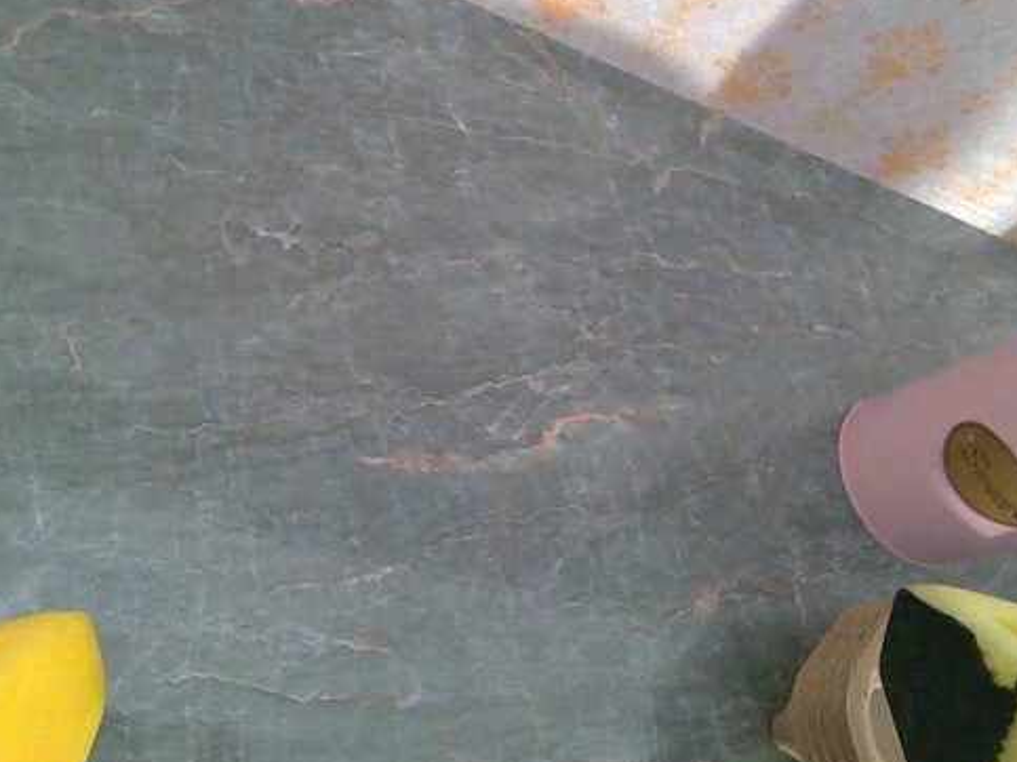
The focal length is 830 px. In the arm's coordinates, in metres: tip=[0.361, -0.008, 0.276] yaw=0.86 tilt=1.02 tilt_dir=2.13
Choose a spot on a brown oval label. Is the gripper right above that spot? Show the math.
Brown oval label: at (986, 474)
Going straight down, the gripper lands at: (193, 726)
Offset right in the image ≈ 0.348 m
Offset up in the image ≈ 0.114 m
Image right, in the arm's axes = (cos(yaw), sin(yaw)) = (cos(0.86), sin(0.86)) = (0.652, 0.758)
Image up, in the arm's axes = (-sin(yaw), cos(yaw)) = (-0.758, 0.652)
Move = offset right × image right + offset up × image up = 0.348 × (0.652, 0.758) + 0.114 × (-0.758, 0.652) = (0.140, 0.338) m
Goal = tip + move = (0.361, -0.008) + (0.140, 0.338) = (0.501, 0.330) m
Length of the move = √(0.140² + 0.338²) = 0.366 m
Lined up (within 0.02 m)? 0.366 ≥ 0.02, so no
